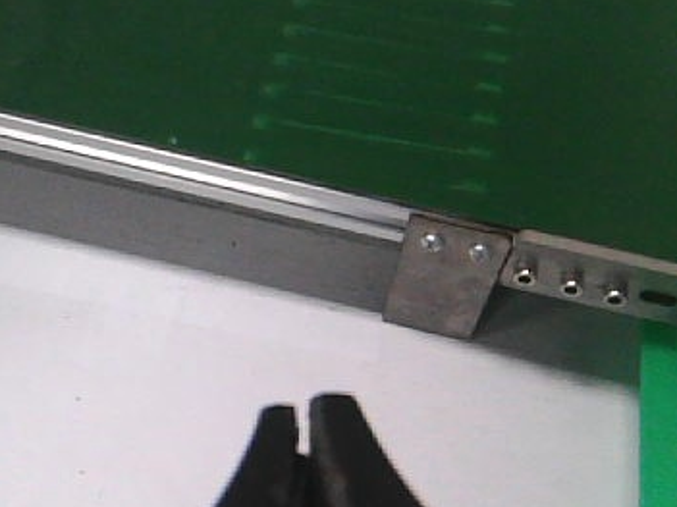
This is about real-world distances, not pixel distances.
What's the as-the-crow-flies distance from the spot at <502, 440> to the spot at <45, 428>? About 15.9 centimetres
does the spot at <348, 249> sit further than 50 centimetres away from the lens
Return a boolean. False
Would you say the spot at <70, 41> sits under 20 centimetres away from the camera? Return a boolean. False
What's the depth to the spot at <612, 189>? About 31.5 centimetres
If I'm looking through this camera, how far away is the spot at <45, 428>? About 32.4 centimetres
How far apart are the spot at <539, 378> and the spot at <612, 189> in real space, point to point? About 8.0 centimetres
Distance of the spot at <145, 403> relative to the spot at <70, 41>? About 12.9 centimetres
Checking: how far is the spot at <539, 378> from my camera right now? About 35.6 centimetres
